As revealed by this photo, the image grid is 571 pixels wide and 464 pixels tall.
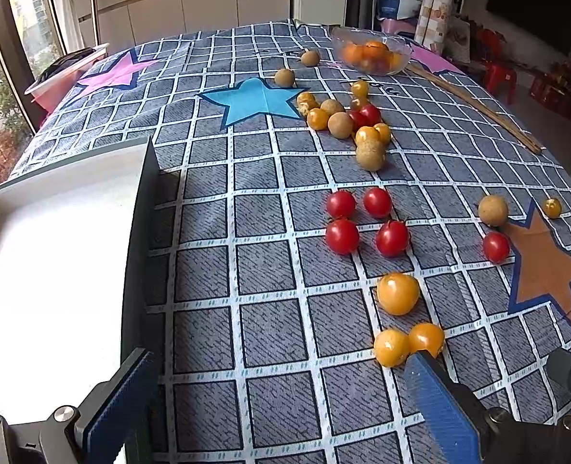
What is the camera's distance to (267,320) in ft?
0.526

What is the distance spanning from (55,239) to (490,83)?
253.9cm

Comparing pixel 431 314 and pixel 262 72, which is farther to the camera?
pixel 262 72

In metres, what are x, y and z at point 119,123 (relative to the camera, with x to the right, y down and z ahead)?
(-0.195, -0.136, 0.300)

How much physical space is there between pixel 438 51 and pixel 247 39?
146.1cm

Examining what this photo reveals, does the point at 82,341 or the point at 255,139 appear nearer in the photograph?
the point at 82,341

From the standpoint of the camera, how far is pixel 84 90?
397 mm

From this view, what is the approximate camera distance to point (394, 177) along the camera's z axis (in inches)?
9.34

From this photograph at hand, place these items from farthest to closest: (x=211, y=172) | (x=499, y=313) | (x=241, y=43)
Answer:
(x=241, y=43) > (x=211, y=172) > (x=499, y=313)

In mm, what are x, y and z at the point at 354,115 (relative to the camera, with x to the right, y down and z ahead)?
(67, -115, 272)

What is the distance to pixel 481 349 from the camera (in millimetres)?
146

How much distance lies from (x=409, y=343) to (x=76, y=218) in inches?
10.17

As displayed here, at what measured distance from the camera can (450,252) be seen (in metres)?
0.192

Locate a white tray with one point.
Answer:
(22, 302)

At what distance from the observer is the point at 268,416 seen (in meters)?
0.126

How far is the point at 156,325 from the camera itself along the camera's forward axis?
15.5 centimetres

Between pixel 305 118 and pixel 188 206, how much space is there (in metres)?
0.158

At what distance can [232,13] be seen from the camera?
1282 millimetres

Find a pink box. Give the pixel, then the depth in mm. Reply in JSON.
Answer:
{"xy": [56, 86], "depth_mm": 731}
